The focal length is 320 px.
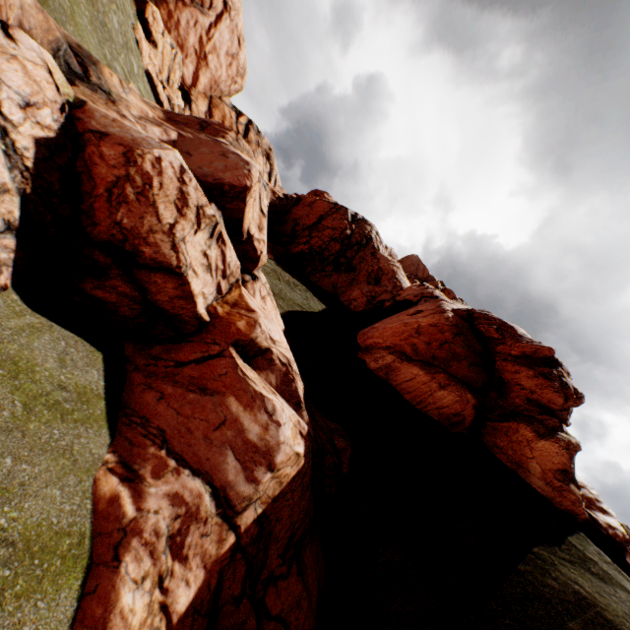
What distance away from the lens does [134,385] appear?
28.8 feet

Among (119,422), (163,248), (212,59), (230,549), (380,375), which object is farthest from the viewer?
(212,59)

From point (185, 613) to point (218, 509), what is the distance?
5.91ft

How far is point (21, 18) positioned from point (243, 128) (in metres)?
52.0

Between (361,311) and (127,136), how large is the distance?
23758 millimetres

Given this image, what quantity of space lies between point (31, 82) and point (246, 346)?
868 cm

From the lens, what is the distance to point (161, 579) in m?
6.09

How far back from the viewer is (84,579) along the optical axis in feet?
18.0

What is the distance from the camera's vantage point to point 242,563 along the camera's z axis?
7602 millimetres

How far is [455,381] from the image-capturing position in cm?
1817

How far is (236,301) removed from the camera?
478 inches

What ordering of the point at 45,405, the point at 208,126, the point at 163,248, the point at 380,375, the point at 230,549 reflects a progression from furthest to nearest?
the point at 380,375 → the point at 208,126 → the point at 163,248 → the point at 230,549 → the point at 45,405

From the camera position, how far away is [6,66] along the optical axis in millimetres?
7020

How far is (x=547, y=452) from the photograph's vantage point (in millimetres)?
15430

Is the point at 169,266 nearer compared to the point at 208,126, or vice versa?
the point at 169,266

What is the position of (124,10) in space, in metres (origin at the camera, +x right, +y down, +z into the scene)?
(-13.30, -21.28, 22.00)

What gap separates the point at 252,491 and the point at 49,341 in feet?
20.0

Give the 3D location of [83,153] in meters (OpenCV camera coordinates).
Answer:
(-6.05, -4.22, 8.22)

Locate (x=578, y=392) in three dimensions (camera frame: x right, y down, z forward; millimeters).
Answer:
(15360, 4508, 18375)

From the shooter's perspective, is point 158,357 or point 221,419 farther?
point 158,357

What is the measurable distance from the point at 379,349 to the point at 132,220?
16.1m

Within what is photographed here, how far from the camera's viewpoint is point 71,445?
6.57 m
